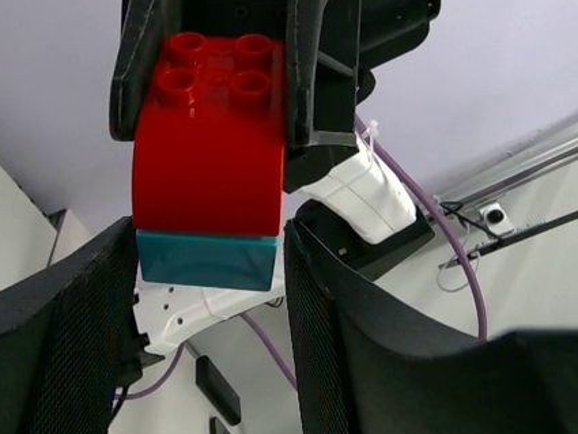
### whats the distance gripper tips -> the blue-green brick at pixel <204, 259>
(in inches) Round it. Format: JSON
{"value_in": 1}

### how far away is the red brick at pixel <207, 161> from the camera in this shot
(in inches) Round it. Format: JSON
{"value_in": 4}

